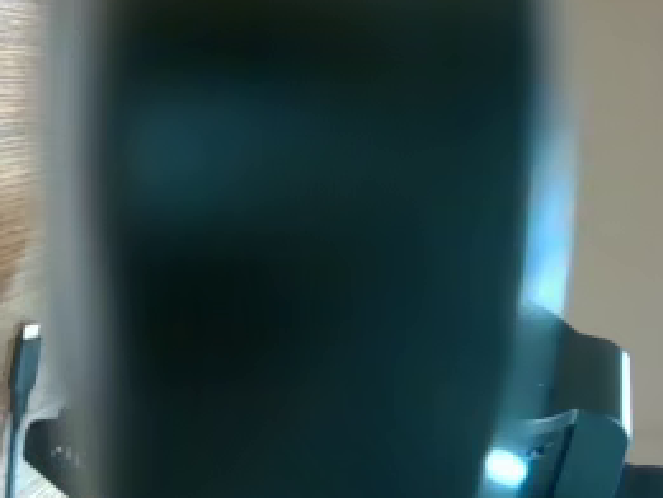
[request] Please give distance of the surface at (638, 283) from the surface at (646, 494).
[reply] Best guess: 69.0 cm.
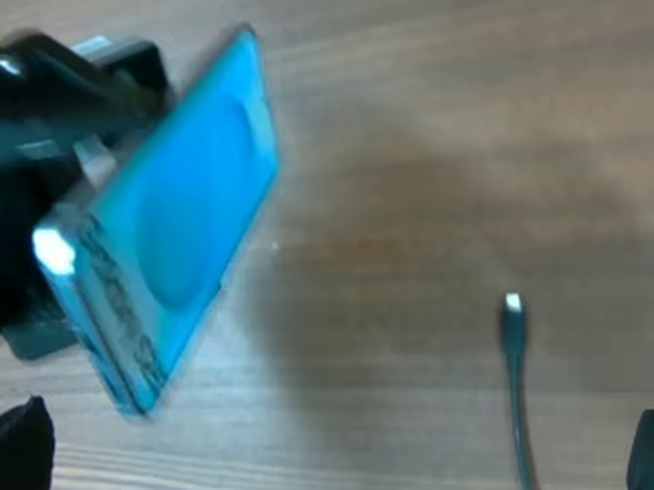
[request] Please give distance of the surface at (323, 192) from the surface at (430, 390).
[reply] Best guess: 14.0 cm.
